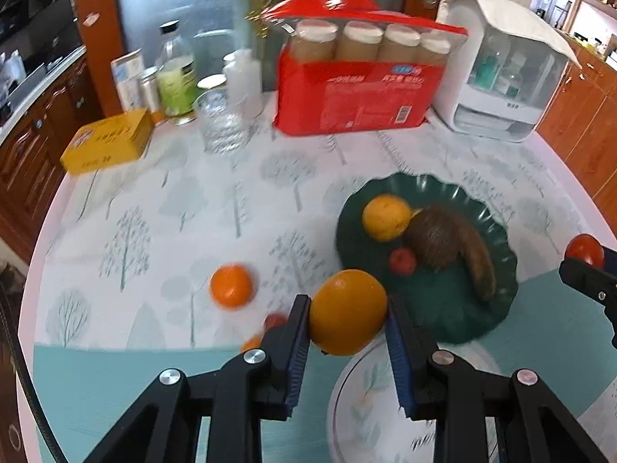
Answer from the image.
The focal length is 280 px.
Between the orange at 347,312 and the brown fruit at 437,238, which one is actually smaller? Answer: the orange
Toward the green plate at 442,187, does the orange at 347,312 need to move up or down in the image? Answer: up
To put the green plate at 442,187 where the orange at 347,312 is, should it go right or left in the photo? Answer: left
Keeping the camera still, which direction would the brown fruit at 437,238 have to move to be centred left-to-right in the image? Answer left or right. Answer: left
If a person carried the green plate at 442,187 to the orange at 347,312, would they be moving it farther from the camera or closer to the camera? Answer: closer
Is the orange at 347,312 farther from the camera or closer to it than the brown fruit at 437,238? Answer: closer
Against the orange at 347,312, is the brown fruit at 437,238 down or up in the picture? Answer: up
